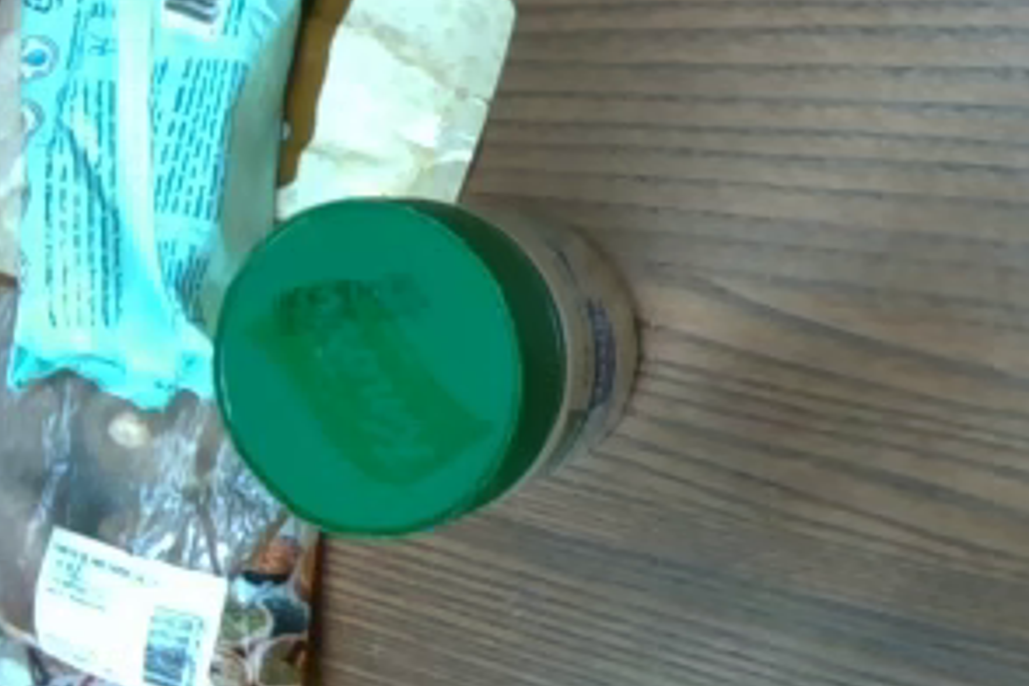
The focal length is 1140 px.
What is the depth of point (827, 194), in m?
0.27
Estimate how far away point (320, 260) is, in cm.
21.5
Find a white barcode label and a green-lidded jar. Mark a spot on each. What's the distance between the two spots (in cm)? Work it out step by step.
White barcode label: at (113, 617), depth ≈ 29.1 cm
Green-lidded jar: at (397, 362), depth ≈ 21.4 cm
Offset in the image plane ≈ 11.1 cm
Depth offset = 29.1 − 21.4 = 7.7 cm
Total distance = √(offset in the image plane² + depth offset²) = √(11.1² + 7.7²) = 13.5 cm
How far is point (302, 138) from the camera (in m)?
0.30
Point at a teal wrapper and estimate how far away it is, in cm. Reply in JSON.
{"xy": [113, 99], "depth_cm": 27.7}
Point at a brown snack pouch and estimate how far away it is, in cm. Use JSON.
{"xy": [64, 505], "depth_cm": 29.2}
